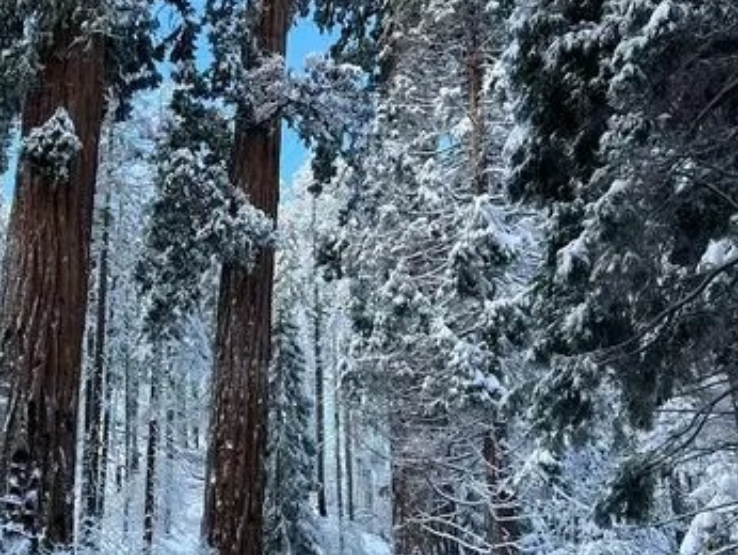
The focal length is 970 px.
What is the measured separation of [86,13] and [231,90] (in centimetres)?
481

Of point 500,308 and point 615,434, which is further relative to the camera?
point 500,308

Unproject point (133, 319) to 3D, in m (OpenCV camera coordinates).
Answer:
(-9.03, 1.55, 36.31)

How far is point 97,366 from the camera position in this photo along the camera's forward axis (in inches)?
1091

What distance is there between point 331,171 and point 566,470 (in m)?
6.00

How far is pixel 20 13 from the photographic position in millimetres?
10293

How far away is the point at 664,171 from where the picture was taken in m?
7.33

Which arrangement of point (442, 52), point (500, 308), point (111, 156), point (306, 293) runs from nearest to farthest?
point (500, 308) → point (442, 52) → point (111, 156) → point (306, 293)

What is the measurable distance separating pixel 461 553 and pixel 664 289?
9.87m

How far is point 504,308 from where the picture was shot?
13.9m

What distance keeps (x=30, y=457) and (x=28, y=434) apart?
0.82ft

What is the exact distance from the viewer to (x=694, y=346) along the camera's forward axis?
27.0 feet

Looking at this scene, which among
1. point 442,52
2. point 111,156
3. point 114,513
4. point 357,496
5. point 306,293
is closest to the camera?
point 442,52

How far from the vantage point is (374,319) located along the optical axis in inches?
721

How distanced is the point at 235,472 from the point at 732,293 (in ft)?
29.4

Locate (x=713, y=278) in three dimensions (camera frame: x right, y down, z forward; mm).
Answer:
(2486, 38, 7619)

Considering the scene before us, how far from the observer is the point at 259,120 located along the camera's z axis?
15.5 m

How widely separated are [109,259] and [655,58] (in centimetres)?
2664

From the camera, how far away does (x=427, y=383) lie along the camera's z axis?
1475 cm

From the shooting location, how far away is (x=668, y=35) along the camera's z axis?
7.17 meters

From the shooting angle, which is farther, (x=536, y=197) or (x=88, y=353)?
(x=88, y=353)

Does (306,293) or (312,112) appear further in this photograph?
(306,293)

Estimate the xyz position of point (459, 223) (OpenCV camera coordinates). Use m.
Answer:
(1.35, -0.81, 15.55)
